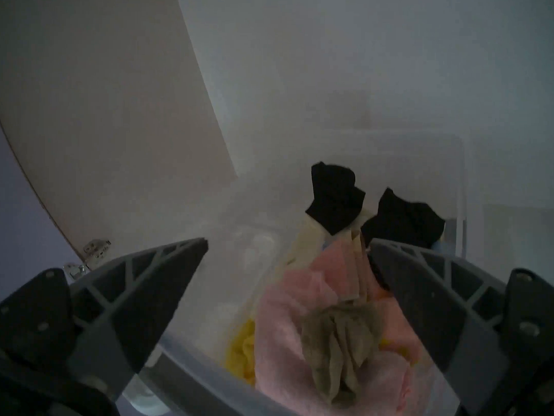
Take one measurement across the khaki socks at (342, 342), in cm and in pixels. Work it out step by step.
True size: about 9.5 cm
Endpoints: (335, 304), (354, 398)
Size in pixels = sqrt((354 - 335)^2 + (398 - 304)^2) = 96 px
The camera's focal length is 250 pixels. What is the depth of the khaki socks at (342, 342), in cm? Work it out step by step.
Distance from the camera = focal length * true size / size in pixels = 250 * 9.5 / 96 = 24.7 cm
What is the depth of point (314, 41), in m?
0.520
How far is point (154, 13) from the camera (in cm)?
56.4
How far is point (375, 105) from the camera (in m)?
0.530
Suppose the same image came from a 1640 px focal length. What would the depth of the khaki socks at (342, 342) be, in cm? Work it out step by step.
Distance from the camera = focal length * true size / size in pixels = 1640 * 9.5 / 96 = 162.3 cm
